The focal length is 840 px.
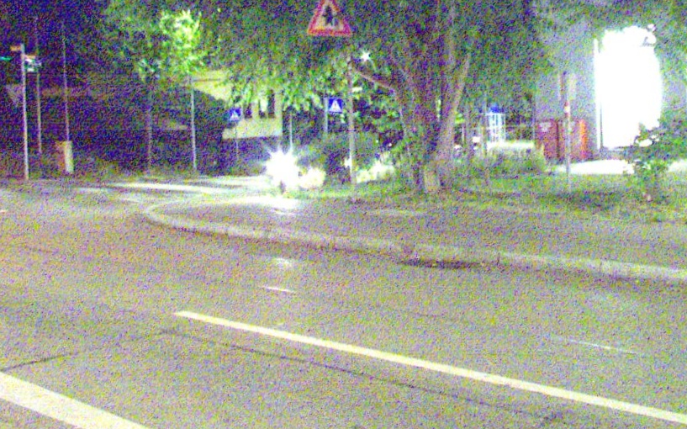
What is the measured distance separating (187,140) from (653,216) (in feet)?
102

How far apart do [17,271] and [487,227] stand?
516 cm

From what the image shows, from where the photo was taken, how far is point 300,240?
403 inches

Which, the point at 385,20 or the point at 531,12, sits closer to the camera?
the point at 531,12

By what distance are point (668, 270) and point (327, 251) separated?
3.79m

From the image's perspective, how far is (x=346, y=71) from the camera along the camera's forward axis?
15.6m

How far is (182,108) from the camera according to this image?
131ft

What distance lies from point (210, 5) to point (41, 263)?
500cm

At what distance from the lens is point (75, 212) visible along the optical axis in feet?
52.0

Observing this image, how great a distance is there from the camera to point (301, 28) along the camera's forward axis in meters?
14.0

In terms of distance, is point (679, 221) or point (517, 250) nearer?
point (517, 250)

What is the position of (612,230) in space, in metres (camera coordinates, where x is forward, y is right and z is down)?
(9.29, 3.00, 0.17)

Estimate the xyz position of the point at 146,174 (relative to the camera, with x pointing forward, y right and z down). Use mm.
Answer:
(31958, -7395, -1510)

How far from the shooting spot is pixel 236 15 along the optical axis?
14618mm

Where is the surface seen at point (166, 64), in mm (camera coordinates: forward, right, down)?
(30371, -6397, -5325)

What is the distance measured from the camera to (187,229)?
38.9 ft

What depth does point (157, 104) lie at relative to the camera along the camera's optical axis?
33.3 metres

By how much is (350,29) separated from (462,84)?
1.88 m

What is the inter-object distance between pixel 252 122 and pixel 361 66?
32.8 metres

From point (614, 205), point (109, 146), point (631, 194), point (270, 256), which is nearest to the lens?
point (270, 256)

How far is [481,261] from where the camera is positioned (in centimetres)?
851

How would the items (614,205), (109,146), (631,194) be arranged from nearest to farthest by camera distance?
(614,205), (631,194), (109,146)
